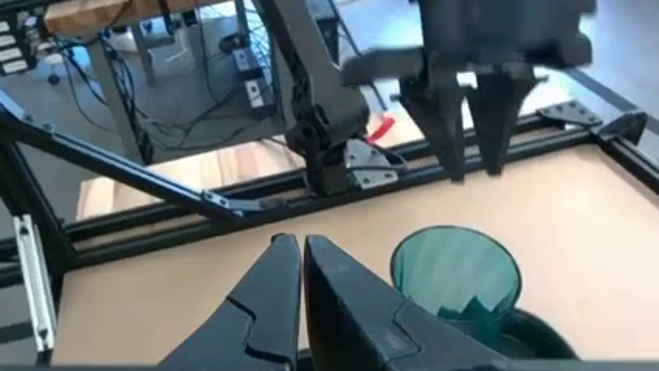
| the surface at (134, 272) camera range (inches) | 23.7 |
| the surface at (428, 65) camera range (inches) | 13.5 |
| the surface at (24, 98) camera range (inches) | 99.9 |
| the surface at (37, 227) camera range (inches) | 21.8 |
